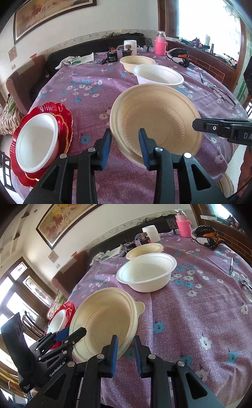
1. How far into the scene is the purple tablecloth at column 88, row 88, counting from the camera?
about 0.308 m
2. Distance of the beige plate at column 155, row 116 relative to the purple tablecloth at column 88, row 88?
about 0.241 m
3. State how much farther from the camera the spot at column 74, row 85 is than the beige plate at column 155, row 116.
about 0.156 m
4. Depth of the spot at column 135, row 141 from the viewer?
about 0.140 m
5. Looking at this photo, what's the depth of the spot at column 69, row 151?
about 0.145 m
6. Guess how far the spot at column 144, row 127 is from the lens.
about 0.160 m
